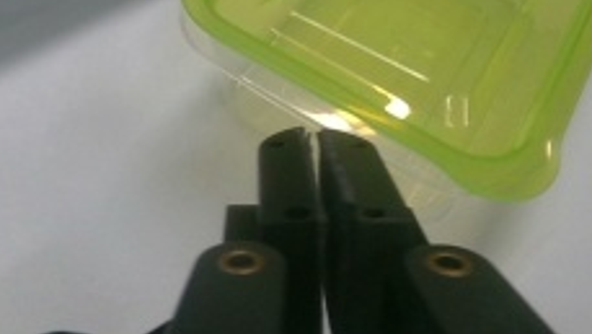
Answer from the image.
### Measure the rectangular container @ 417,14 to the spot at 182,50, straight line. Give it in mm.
94 mm

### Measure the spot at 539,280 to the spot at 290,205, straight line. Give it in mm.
122 mm

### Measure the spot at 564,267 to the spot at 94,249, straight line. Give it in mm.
148 mm

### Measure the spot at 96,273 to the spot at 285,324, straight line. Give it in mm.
99 mm

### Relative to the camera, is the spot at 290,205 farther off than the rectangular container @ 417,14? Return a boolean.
false

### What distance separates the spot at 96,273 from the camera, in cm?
15.7 cm

